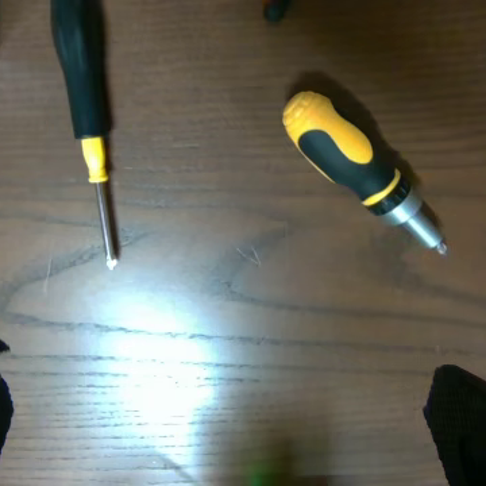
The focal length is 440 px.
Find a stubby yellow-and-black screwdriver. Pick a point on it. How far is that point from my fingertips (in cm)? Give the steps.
Where the fingertips would meet: at (213, 402), depth ≈ 9.5 cm
Stubby yellow-and-black screwdriver: at (334, 143), depth ≈ 21.0 cm
Ahead = object depth - fingertip depth = 21.0 - 9.5 = 11.5 cm
Right of the fingertips ≈ 5.7 cm
Down from the fingertips ≈ -8.2 cm
Straight-line distance = √(ahead² + right² + down²) = √(11.5² + 5.7² + (-8.2)²) = 15.2 cm
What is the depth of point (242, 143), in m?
0.241
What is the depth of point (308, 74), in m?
0.232
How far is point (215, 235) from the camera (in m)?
0.253
